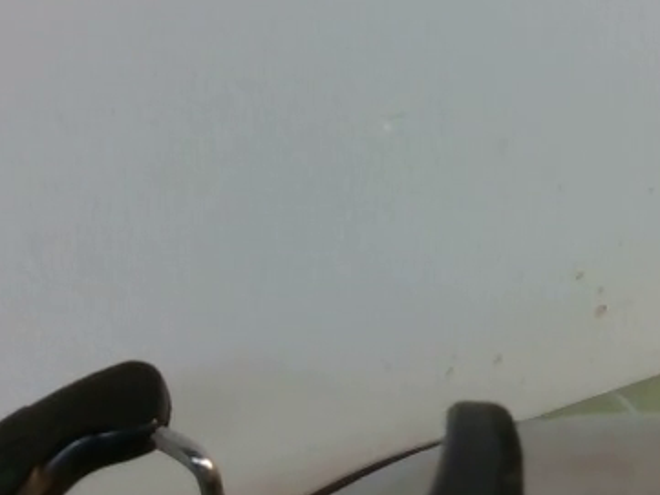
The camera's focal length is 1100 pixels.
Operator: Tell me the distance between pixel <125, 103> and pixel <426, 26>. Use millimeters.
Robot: Approx. 88 mm
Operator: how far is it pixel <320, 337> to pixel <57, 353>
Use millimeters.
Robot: Approx. 85 mm
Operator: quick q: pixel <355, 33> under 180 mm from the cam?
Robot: No
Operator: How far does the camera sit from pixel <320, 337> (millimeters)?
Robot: Approx. 374 mm
